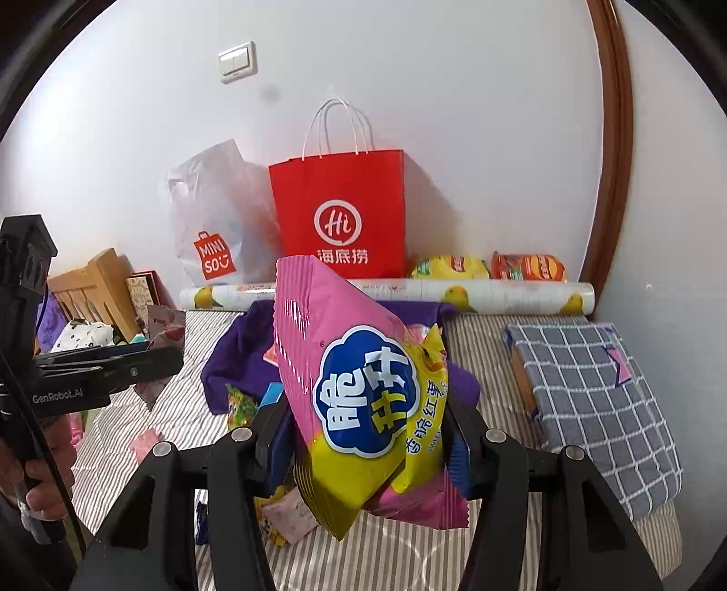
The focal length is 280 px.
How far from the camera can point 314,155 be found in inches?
19.25

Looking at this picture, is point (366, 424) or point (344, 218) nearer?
point (366, 424)

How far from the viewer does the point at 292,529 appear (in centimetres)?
19.4

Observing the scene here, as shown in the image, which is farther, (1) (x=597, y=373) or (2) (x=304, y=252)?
(2) (x=304, y=252)

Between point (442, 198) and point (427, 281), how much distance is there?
189 mm

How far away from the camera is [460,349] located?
16.17 inches

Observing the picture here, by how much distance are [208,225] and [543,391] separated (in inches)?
23.44

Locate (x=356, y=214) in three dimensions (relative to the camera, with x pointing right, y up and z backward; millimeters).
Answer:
(-21, 157, -447)

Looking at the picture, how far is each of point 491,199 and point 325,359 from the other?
548 mm

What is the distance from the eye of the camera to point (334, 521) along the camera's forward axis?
3.05 inches

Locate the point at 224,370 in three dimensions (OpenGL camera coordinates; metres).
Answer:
(-0.204, -0.087, -0.352)

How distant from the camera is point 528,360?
1.051ft

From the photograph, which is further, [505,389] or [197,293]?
[197,293]

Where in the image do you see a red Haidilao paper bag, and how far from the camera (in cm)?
(341, 214), 45.0 cm

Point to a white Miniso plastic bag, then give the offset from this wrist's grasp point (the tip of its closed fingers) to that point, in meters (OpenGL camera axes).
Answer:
(218, 218), offset (-0.275, 0.201, -0.312)

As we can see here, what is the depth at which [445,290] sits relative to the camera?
1.479ft

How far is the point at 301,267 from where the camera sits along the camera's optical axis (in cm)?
10.0

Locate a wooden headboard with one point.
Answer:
[96,282]

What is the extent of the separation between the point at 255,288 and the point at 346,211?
22.0cm

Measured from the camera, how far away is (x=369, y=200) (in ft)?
1.416
